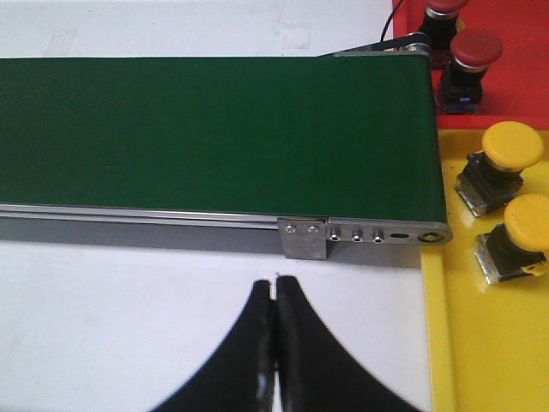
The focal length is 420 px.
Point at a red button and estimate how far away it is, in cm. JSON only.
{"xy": [477, 47], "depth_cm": 32.6}
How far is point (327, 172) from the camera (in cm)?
29.5
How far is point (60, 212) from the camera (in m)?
0.309
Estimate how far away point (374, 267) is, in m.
0.332
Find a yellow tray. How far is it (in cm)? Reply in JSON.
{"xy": [489, 330], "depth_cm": 29.9}
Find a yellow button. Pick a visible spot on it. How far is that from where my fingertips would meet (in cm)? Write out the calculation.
Where the fingertips would meet: pixel (282, 312), depth ~ 11.7 cm
Yellow button: pixel (527, 212), depth ~ 25.9 cm
Forward = object depth - fingertip depth = 25.9 - 11.7 = 14.2 cm
Right of the fingertips ~ 15.2 cm
Down from the fingertips ~ -2.2 cm
Straight-line distance = sqrt(forward**2 + right**2 + down**2) = sqrt(14.2**2 + 15.2**2 + (-2.2)**2) = 20.9 cm
